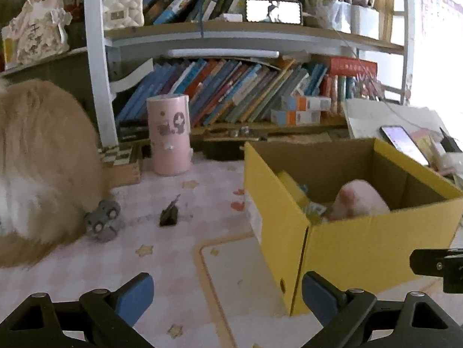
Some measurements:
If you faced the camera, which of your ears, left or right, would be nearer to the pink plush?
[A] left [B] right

[A]

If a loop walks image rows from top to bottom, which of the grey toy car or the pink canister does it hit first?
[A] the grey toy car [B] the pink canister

[B]

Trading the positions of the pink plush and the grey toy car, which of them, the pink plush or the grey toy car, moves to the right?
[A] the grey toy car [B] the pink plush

[A]

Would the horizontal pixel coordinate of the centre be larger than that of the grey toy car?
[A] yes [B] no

[A]

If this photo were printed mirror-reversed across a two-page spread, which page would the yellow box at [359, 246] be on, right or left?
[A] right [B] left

[B]

